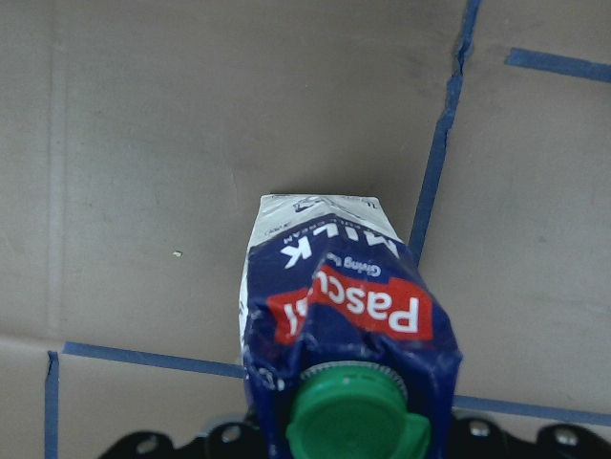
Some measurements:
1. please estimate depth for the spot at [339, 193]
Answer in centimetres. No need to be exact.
29cm
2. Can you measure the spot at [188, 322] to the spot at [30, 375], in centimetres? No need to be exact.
13cm
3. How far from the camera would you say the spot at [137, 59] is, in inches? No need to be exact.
10in
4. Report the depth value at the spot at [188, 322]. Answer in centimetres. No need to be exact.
31cm
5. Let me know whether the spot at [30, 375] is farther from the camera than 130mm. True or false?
true
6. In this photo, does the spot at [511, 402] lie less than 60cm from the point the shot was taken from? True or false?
true
